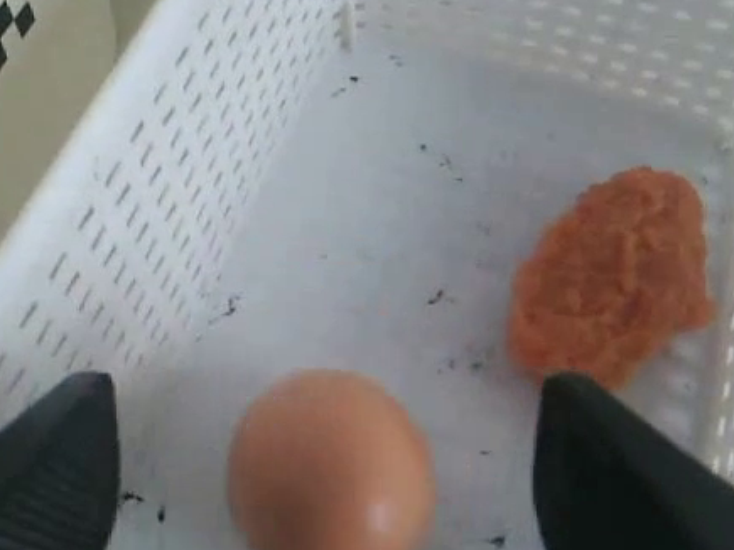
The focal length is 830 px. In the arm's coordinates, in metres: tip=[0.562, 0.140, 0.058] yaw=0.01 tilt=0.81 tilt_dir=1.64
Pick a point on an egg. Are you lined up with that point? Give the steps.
Egg: pixel (331, 479)
Spot straight below the gripper: (339, 471)
Offset right in the picture ≈ -0.001 m
Offset up in the picture ≈ -0.001 m
Picture right, in the arm's axes = (cos(yaw), sin(yaw)) = (cos(0.01), sin(0.01)) = (1.000, 0.010)
Picture up, in the arm's axes = (-sin(yaw), cos(yaw)) = (-0.010, 1.000)
Move = offset right * picture right + offset up * picture up = -0.001 * (1.000, 0.010) + (-0.001) * (-0.010, 1.000) = (-0.001, -0.001) m
Target = tip + move = (0.562, 0.140) + (-0.001, -0.001) = (0.561, 0.139) m
Length of the move = sqrt((-0.001)^2 + (-0.001)^2) = 0.001 m
Lined up (within 0.02 m)? 0.001 < 0.02, so yes
